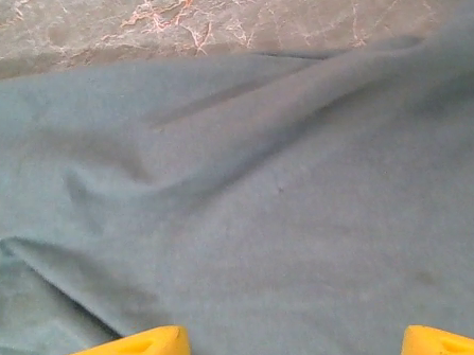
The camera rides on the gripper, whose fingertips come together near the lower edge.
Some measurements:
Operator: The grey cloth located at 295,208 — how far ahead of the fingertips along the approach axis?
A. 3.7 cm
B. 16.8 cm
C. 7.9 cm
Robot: C
